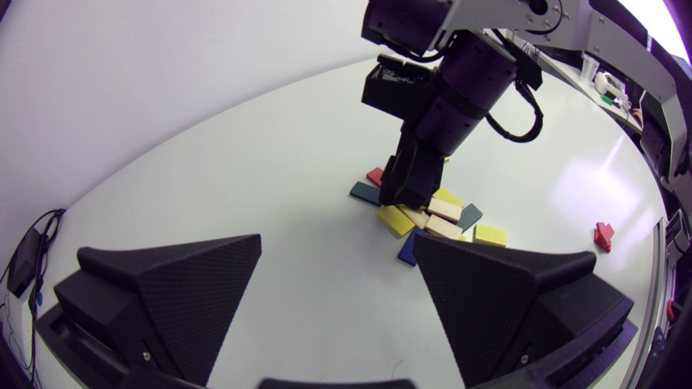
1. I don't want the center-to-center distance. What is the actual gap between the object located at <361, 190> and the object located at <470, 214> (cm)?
Roughly 10 cm.
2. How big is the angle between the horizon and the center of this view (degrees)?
Roughly 50 deg.
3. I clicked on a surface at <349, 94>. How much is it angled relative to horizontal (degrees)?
Roughly 0 deg.
